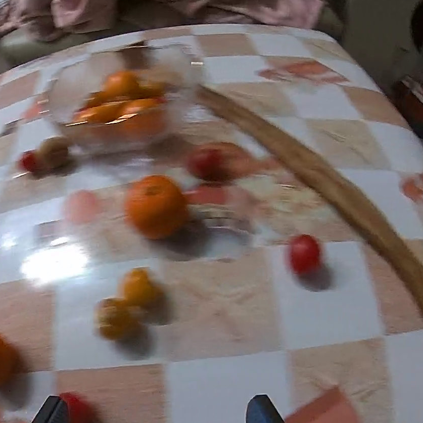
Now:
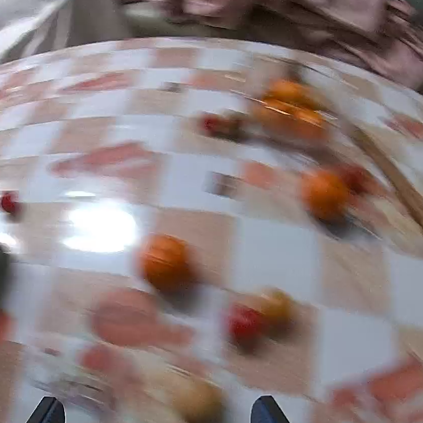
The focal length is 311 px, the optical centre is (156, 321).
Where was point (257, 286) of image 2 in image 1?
[82, 358]
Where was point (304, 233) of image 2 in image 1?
[139, 267]
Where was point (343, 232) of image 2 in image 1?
[195, 244]
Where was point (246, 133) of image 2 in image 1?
[71, 158]
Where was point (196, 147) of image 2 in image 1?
[20, 198]
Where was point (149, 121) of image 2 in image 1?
out of view
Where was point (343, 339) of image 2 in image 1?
[206, 398]
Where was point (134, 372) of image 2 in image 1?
out of view
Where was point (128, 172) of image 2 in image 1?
out of view
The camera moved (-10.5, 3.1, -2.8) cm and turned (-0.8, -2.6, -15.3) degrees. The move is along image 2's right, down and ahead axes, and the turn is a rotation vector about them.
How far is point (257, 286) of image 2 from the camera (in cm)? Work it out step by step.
In image 1: (82, 358)
Lens distortion: small
Without the rotation = (82, 358) rotated by (0.8, 2.6, 15.3) degrees = (90, 335)
Parallax in x = 90 - 257 = -167 px
Pixels from centre = 90 - 156 = -66 px
Depth = (focal length * move right - pixels from centre * move ahead) / parallax = (311 * (-10.5) - (-66) * (-2.8)) / (-167) = (-3265.5 - 184.8) / (-167) = -3450.3 / (-167) = 20.7 cm
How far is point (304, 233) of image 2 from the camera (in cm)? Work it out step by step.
In image 1: (139, 267)
Lens distortion: too large to triangulate
Estimated depth: about 21.1 cm
